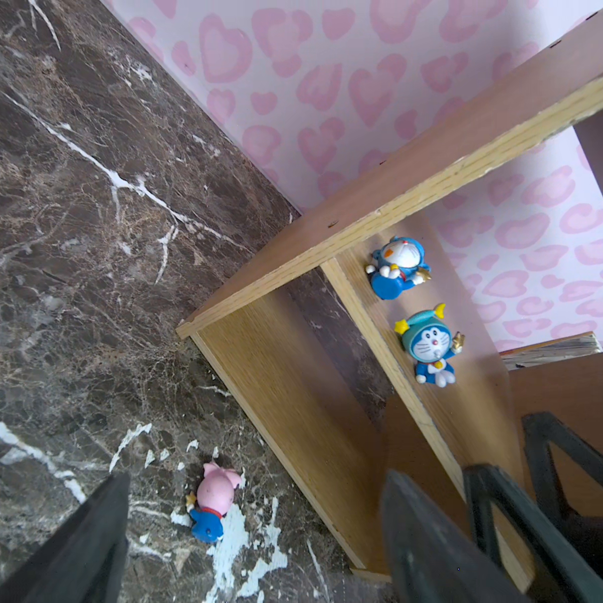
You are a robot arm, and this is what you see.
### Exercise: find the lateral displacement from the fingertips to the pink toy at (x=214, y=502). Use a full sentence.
Laterally, the pink toy at (x=214, y=502) lies away from the gripper tips by 3.4 centimeters left.

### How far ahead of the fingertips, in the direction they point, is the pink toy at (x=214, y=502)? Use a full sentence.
Along the tool axis, the pink toy at (x=214, y=502) sits beyond the tool tip by 10.6 centimeters.

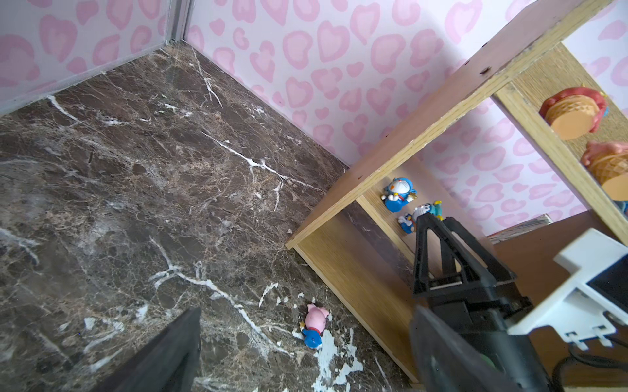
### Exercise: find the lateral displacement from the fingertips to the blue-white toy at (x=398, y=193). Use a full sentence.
Laterally, the blue-white toy at (x=398, y=193) lies away from the gripper tips by 11.4 centimeters right.

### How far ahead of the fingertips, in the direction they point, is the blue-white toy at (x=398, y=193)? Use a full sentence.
Along the tool axis, the blue-white toy at (x=398, y=193) sits beyond the tool tip by 18.2 centimeters.

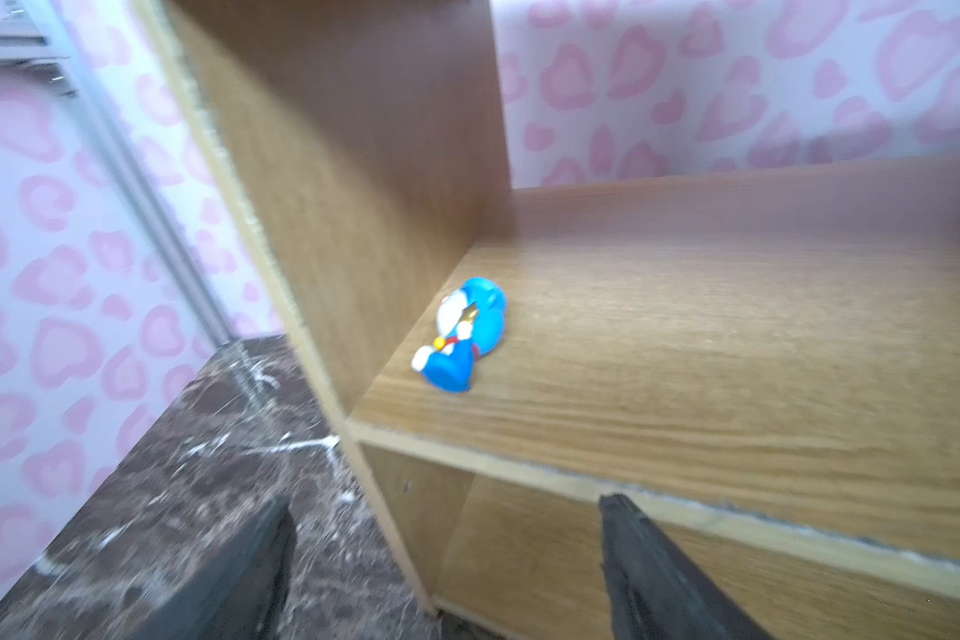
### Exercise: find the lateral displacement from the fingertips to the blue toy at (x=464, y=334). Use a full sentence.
Laterally, the blue toy at (x=464, y=334) lies away from the gripper tips by 0.7 centimeters right.

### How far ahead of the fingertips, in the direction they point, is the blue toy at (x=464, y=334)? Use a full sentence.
Along the tool axis, the blue toy at (x=464, y=334) sits beyond the tool tip by 6.4 centimeters.

